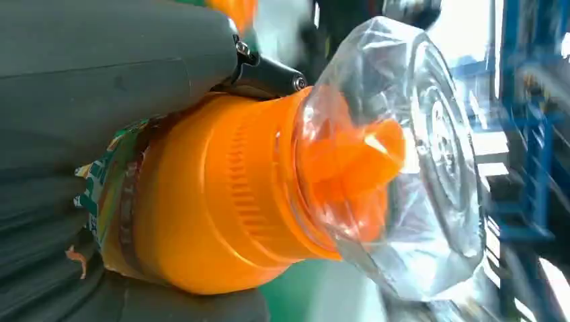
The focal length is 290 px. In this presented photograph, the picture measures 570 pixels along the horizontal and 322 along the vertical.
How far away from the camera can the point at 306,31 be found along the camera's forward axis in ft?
3.331
